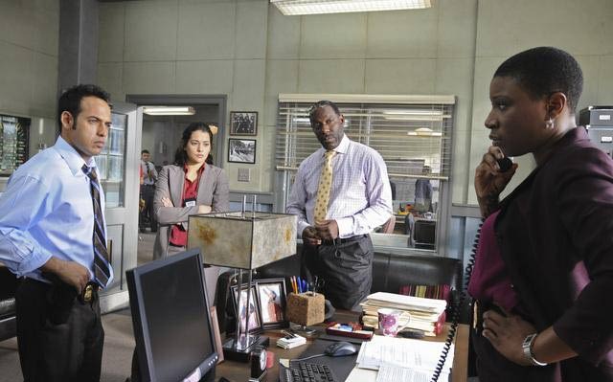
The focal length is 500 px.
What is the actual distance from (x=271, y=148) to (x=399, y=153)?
136 centimetres

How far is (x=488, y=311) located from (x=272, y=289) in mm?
1010

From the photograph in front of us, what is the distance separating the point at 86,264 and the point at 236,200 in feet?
11.1

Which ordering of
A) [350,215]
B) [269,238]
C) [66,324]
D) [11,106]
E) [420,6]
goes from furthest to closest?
[11,106] > [420,6] > [350,215] > [66,324] > [269,238]

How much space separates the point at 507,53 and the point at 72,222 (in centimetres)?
423

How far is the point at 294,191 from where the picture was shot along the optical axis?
9.32 feet

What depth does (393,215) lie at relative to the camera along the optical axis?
504cm

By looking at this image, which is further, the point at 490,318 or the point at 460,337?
the point at 460,337

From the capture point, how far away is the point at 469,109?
4.91 meters

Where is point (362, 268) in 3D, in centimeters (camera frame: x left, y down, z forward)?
(-28, 39, 254)

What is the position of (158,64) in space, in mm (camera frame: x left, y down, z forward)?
(1693, -1447, 5750)

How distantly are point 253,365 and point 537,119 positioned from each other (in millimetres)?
1012

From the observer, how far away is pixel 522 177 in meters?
4.63

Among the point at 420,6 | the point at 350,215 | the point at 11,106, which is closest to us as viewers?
the point at 350,215

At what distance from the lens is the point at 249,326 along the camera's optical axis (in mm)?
1836

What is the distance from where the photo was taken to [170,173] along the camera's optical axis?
3.20 metres

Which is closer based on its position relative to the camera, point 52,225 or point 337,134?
point 52,225

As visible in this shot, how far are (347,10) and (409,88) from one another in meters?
1.05

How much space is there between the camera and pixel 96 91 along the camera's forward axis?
219 cm

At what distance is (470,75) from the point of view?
491cm

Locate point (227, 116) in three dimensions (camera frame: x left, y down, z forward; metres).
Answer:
(0.87, -0.82, 5.52)

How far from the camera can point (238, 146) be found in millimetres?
5465

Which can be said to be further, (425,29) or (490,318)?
(425,29)
